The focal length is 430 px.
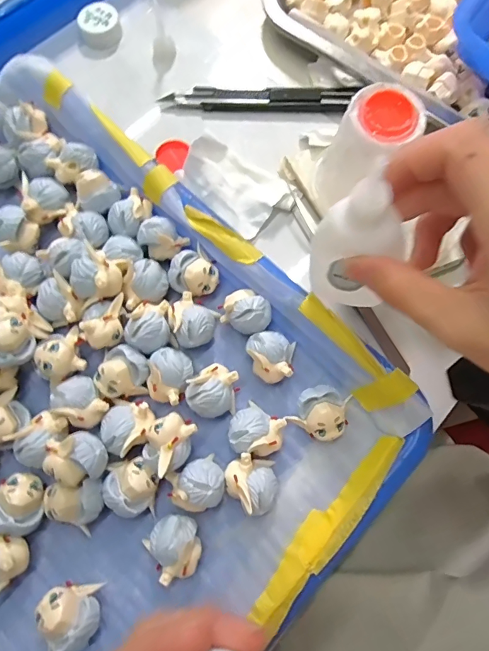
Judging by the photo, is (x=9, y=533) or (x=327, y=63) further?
(x=327, y=63)

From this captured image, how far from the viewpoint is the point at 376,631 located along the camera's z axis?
264mm

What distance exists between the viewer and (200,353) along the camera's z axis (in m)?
0.25

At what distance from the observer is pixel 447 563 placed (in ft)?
0.99

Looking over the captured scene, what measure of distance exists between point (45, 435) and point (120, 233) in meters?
0.12

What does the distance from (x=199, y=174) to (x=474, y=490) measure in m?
0.31

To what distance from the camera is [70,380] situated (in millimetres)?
226

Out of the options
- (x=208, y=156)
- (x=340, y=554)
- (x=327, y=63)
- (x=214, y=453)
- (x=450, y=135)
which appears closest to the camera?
(x=450, y=135)

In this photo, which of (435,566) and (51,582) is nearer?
(51,582)

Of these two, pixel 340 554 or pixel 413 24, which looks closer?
pixel 340 554

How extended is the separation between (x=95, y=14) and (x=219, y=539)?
0.36 meters

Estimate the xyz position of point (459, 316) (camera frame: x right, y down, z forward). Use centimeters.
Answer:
(8.2, -0.3, 16.3)

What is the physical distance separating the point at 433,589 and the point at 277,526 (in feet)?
0.42

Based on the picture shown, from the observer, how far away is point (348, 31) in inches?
12.00

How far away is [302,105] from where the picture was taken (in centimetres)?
29.7

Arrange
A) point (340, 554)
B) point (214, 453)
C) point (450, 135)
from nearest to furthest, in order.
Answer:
point (450, 135) → point (340, 554) → point (214, 453)

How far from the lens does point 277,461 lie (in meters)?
0.23

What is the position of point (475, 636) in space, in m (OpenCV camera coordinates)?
(0.127, 0.172, 0.236)

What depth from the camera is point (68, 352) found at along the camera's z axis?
222 millimetres

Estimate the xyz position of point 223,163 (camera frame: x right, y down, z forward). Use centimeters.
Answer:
(-1.4, -10.6, 27.9)

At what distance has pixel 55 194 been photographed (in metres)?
0.26

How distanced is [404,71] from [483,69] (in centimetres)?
4.8

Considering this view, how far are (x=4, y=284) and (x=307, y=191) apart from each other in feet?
0.62
